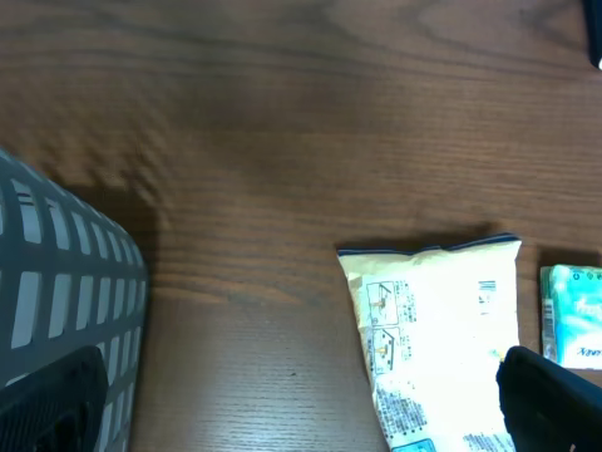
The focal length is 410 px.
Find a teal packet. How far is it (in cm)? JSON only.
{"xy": [585, 327], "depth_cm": 29.1}
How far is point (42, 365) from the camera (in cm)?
16.0
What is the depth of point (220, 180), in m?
0.336
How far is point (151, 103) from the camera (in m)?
0.346
